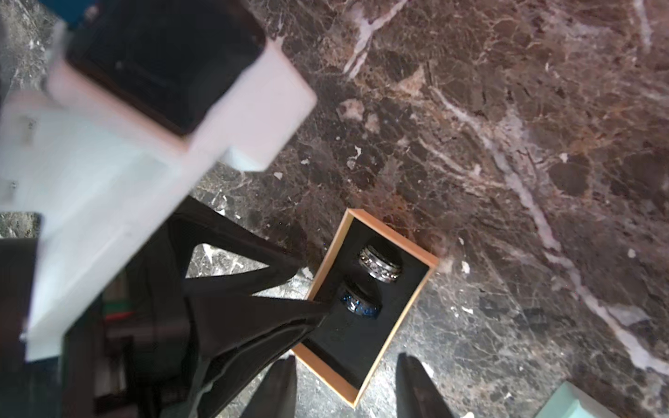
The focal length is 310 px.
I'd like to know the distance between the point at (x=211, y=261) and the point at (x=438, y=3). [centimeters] 19.7 cm
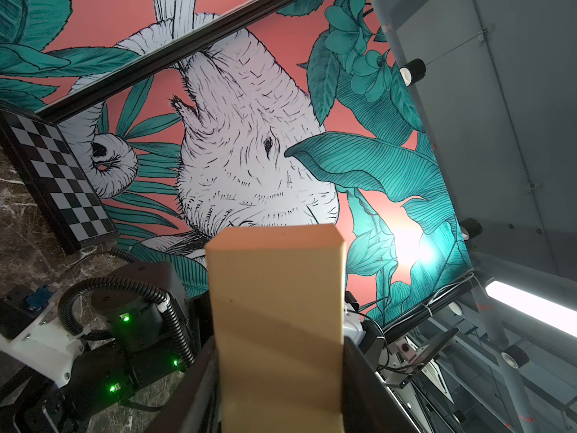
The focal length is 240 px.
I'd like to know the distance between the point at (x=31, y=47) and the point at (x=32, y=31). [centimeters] 3.2 cm
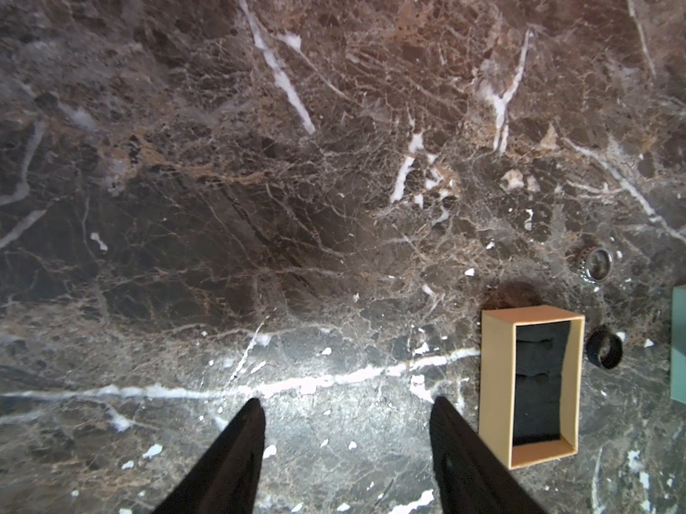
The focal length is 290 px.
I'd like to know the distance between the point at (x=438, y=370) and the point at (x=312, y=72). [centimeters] 17.0 cm
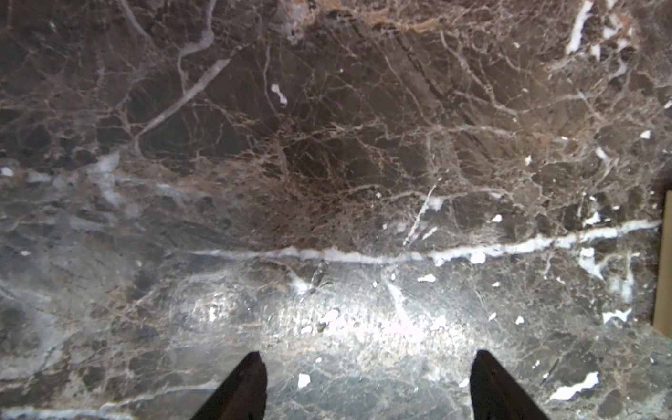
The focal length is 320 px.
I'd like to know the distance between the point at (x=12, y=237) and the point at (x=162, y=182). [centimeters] 5.7 cm
